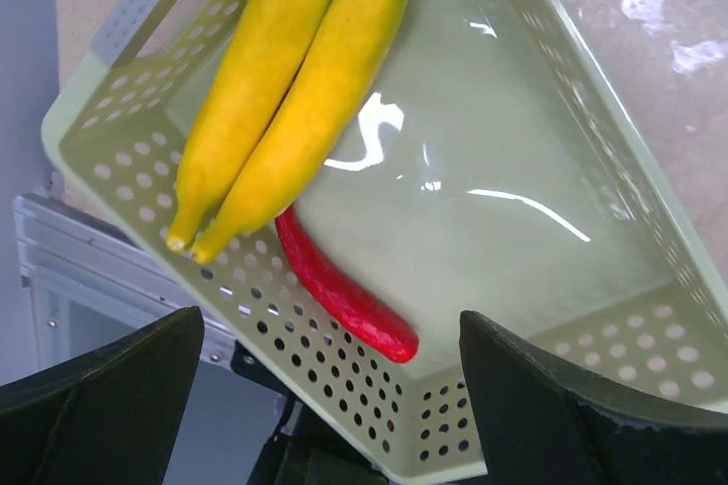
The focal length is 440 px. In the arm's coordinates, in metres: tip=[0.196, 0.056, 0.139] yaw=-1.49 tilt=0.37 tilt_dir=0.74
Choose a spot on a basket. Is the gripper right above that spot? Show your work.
Basket: at (639, 318)
Spot straight below the gripper: (390, 171)
Error right in the picture ≈ 0.154 m
Error up in the picture ≈ -0.068 m
Picture right, in the arm's axes = (cos(yaw), sin(yaw)) = (cos(-1.49), sin(-1.49)) = (0.081, -0.997)
Picture up, in the arm's axes = (-sin(yaw), cos(yaw)) = (0.997, 0.081)
Move = error right × picture right + error up × picture up = 0.154 × (0.081, -0.997) + (-0.068) × (0.997, 0.081) = (-0.055, -0.159) m
Goal = tip + move = (0.196, 0.056) + (-0.055, -0.159) = (0.141, -0.103) m
Distance to move = √((-0.055)² + (-0.159)²) = 0.168 m
Lined up (within 0.02 m)? 0.168 ≥ 0.02, so no
